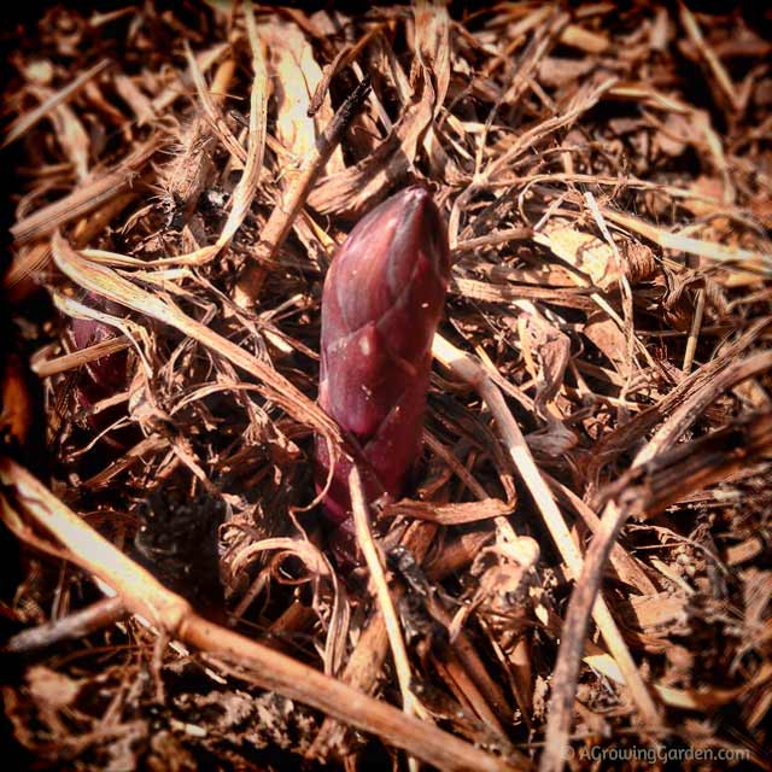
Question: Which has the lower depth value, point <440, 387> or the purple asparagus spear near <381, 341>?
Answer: purple asparagus spear near <381, 341>

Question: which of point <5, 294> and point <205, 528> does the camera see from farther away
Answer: point <5, 294>

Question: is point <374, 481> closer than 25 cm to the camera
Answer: yes

